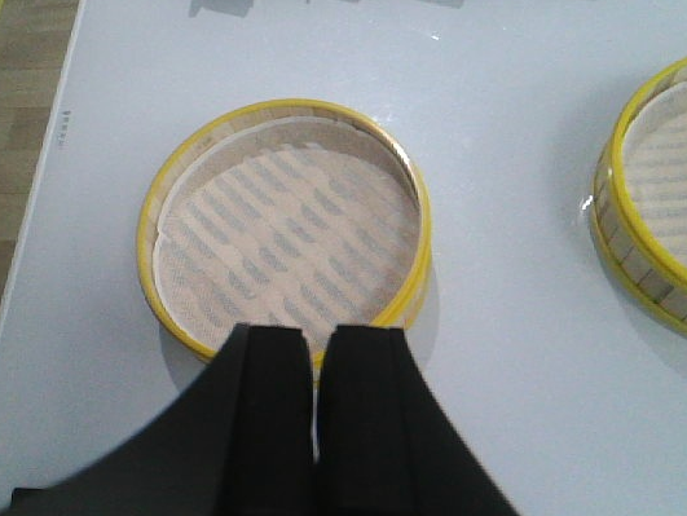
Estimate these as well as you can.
distance from camera to point (79, 450) = 47.2 cm
point (457, 492) z distance from camera = 7.6 cm
farther from camera (point (168, 95) vs point (170, 303)) = Point (168, 95)
point (76, 440) observed depth = 47.6 cm
